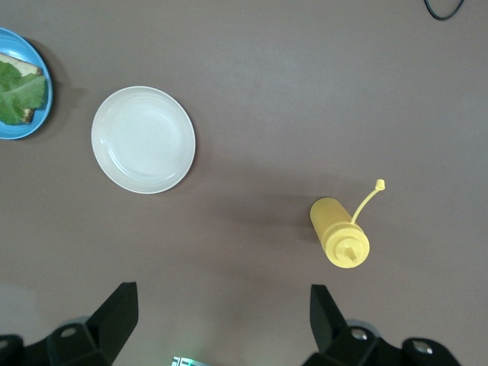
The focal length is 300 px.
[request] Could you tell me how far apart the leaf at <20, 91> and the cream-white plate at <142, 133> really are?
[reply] 22.9 cm
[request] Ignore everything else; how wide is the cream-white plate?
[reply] 19.9 cm
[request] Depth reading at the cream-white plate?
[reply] 56.6 cm
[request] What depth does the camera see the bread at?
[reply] 54.4 cm
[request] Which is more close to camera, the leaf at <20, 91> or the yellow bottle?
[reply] the yellow bottle
